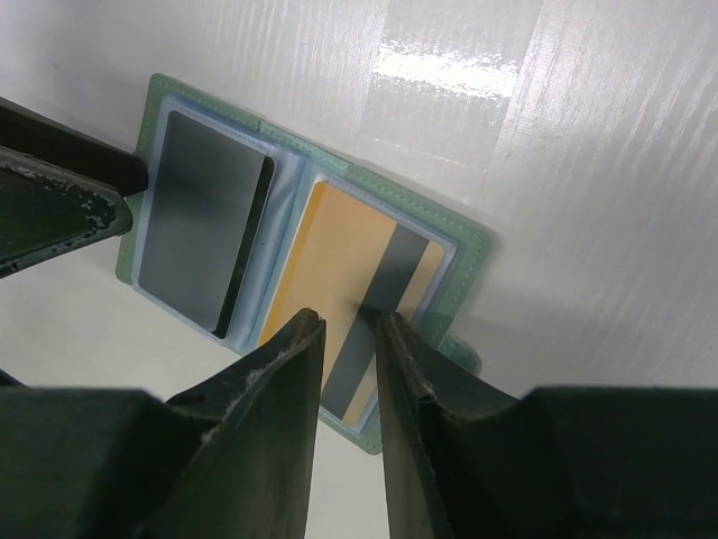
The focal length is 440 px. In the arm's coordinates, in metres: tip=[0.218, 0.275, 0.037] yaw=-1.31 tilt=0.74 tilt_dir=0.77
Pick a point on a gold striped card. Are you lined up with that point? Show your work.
Gold striped card: pixel (357, 264)
Where the gripper would land if lowered vertically: (370, 304)
Error right in the picture ≈ -0.006 m
Error up in the picture ≈ 0.015 m
Picture right, in the arm's axes = (cos(yaw), sin(yaw)) = (cos(-1.31), sin(-1.31)) = (0.258, -0.966)
Picture up, in the arm's axes = (-sin(yaw), cos(yaw)) = (0.966, 0.258)
Move = error right × picture right + error up × picture up = -0.006 × (0.258, -0.966) + 0.015 × (0.966, 0.258) = (0.013, 0.010) m
Target = tip + move = (0.218, 0.275) + (0.013, 0.010) = (0.231, 0.285) m
Distance to move = √(0.013² + 0.010²) = 0.016 m
Lined up (within 0.02 m)? 0.016 < 0.02, so yes
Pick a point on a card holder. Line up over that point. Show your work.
Card holder: pixel (260, 227)
Where the gripper would land if lowered vertically: (370, 304)
Error right in the picture ≈ -0.048 m
Error up in the picture ≈ 0.027 m
Picture right, in the arm's axes = (cos(yaw), sin(yaw)) = (cos(-1.31), sin(-1.31)) = (0.258, -0.966)
Picture up, in the arm's axes = (-sin(yaw), cos(yaw)) = (0.966, 0.258)
Move = error right × picture right + error up × picture up = -0.048 × (0.258, -0.966) + 0.027 × (0.966, 0.258) = (0.014, 0.053) m
Target = tip + move = (0.218, 0.275) + (0.014, 0.053) = (0.232, 0.328) m
Distance to move = √(0.014² + 0.053²) = 0.055 m
Lined up to begin with (within 0.02 m)? 0.055 ≥ 0.02, so no
